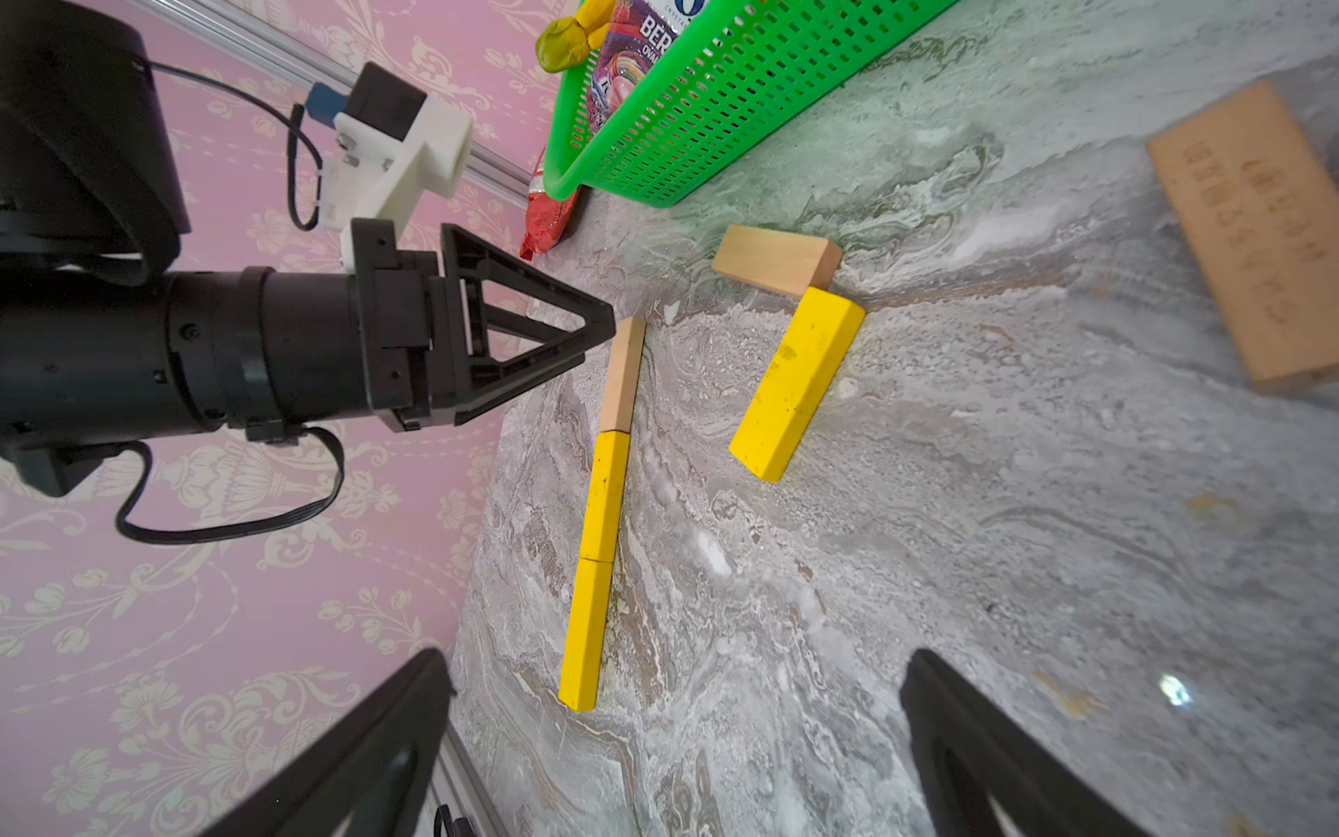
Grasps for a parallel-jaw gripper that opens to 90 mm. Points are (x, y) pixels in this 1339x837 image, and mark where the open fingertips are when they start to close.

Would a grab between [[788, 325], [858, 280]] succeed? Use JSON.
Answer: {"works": true}

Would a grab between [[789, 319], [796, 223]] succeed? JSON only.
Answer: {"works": true}

